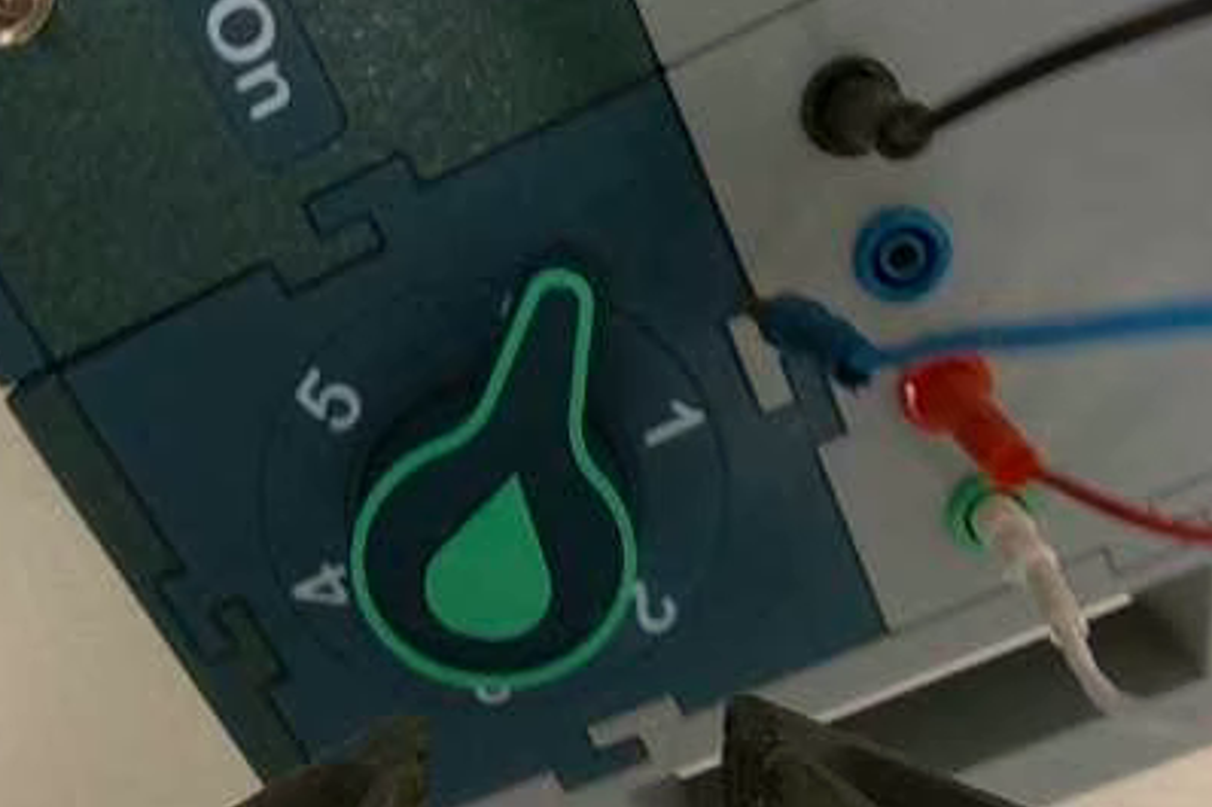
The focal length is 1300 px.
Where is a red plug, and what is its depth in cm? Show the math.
Position in the image: (948, 406)
Endpoints: (930, 361), (1002, 489)
Size in pixels = sqrt((1002 - 930)**2 + (489 - 361)**2) = 147 px
Real size ~ 2.1 cm
Depth = focal length * real size / size in pixels = 1300 * 2.1 / 147 = 18.6 cm
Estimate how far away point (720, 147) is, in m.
0.18
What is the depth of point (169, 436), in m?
0.19
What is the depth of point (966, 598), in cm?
20.9
